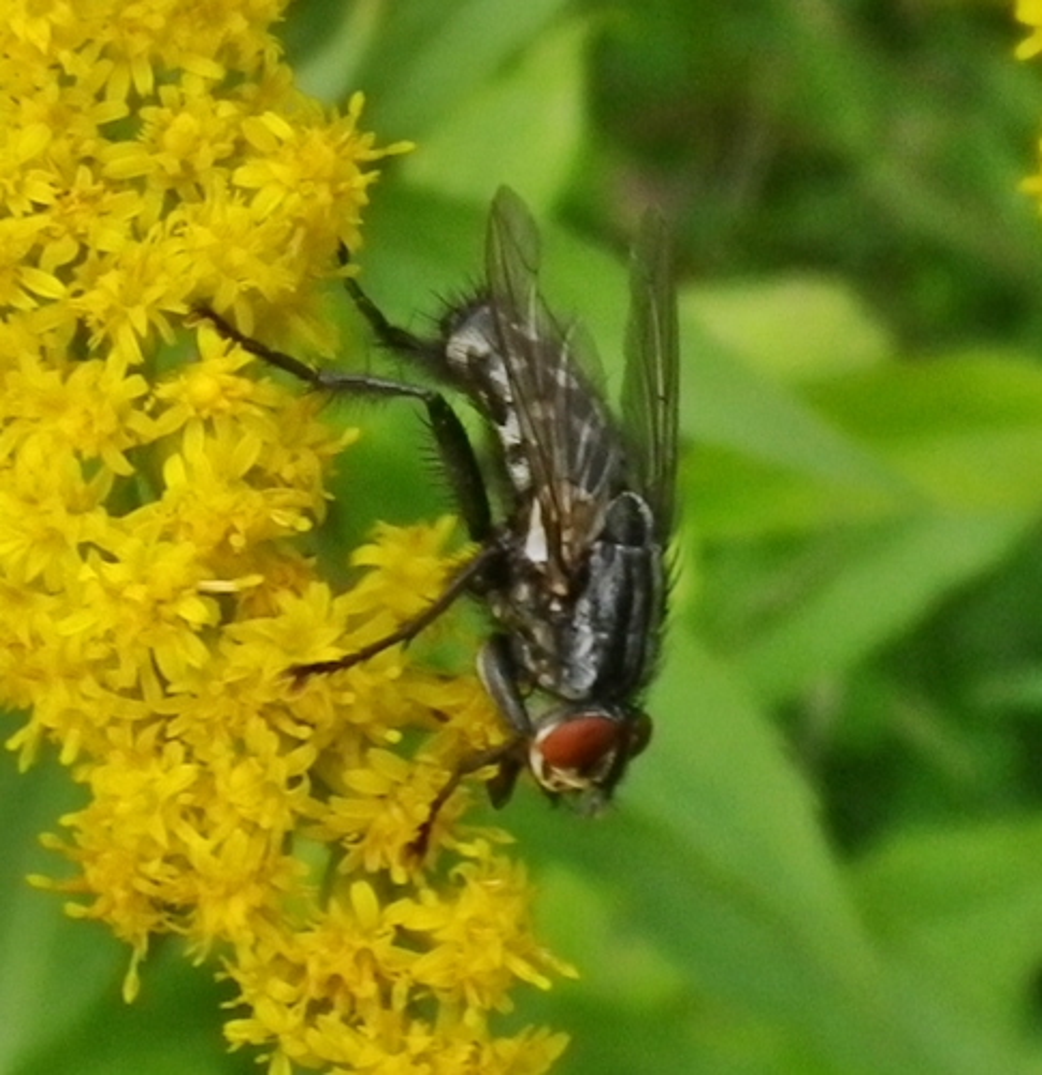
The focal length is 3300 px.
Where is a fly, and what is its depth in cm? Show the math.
Location: (548, 504)
Opposite edges: (503, 188), (587, 807)
Apparent size = sqrt((587 - 503)**2 + (807 - 188)**2) = 625 px
Physical size ~ 1.3 cm
Depth = focal length * physical size / apparent size = 3300 * 1.3 / 625 = 6.9 cm
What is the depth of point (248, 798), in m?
0.065
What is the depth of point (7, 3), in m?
0.068
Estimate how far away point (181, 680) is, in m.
0.066
